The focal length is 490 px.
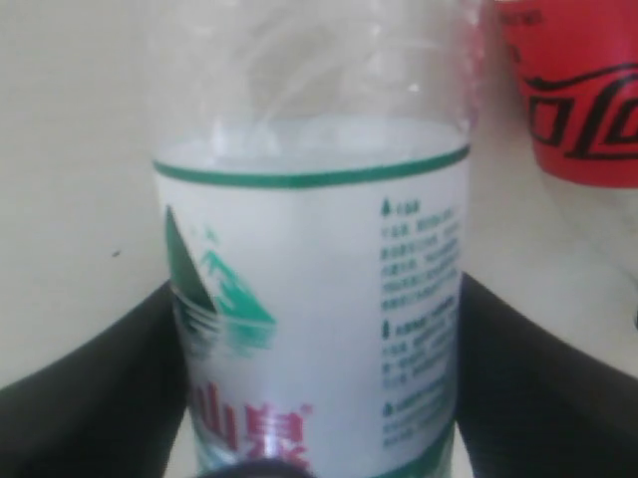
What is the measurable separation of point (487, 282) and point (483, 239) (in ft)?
0.05

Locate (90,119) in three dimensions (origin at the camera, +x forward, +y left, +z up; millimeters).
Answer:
(124, 57, 25)

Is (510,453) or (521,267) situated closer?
(510,453)

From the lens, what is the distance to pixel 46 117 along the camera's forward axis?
121mm

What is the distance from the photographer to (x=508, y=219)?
0.533 ft

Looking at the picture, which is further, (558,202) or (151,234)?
(558,202)

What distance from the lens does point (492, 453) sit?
96 mm

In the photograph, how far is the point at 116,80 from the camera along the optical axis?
123 mm

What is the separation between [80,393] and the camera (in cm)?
7.5

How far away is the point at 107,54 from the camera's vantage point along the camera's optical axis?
0.12 m

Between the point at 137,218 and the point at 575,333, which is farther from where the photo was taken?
the point at 575,333

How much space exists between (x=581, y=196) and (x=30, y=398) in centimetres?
16.4

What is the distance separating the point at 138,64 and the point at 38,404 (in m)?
0.08

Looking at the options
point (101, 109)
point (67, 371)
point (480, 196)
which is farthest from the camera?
point (480, 196)

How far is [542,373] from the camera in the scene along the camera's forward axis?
0.08 meters

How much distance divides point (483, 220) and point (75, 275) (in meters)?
0.12

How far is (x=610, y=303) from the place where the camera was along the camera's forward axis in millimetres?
182

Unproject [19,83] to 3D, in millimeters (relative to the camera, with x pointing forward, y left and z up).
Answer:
(118, 71, 32)

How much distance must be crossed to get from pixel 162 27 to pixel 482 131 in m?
0.10

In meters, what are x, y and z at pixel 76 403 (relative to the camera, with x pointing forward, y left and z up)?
(0.073, 0.035, -0.027)

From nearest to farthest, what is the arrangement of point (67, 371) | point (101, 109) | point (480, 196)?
1. point (67, 371)
2. point (101, 109)
3. point (480, 196)

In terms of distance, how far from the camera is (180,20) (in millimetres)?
121
